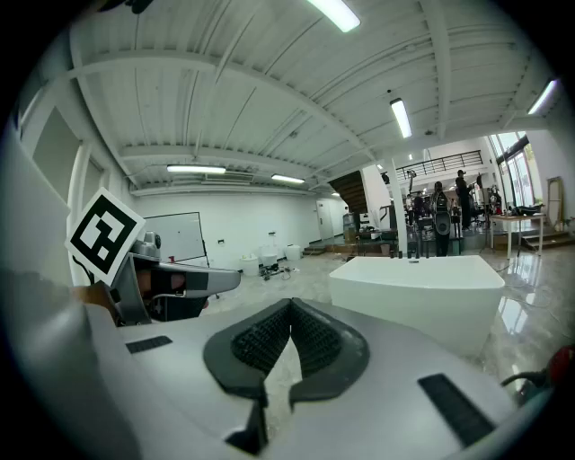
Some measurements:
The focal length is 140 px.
What depth would a depth sensor at the camera report for the whiteboard?
Answer:
Maybe 2.26 m.
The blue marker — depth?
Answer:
I can't see the blue marker here.
Between the surface at [395, 224] and the surface at [204, 244], which is further from where the shot was taken?
Answer:
the surface at [395, 224]
Please estimate how far the surface at [329, 260] lies from the surface at [274, 261].
Answer:
They're about 1.64 m apart.
If you stretched a string from the marble floor near [305, 283] straight to the surface at [201, 252], how long would it be?
Answer:
Roughly 2.20 m in a straight line.
